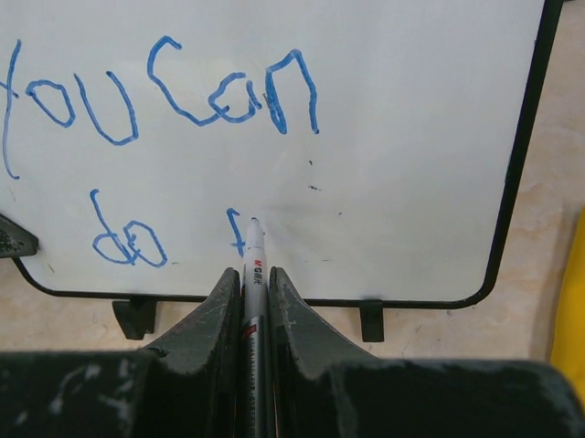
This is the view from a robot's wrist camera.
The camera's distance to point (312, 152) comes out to 0.182 m.
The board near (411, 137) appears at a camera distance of 0.173 m.
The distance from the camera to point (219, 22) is 0.156 m.
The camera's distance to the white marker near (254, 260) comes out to 0.144 m.
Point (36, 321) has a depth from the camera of 0.286 m.
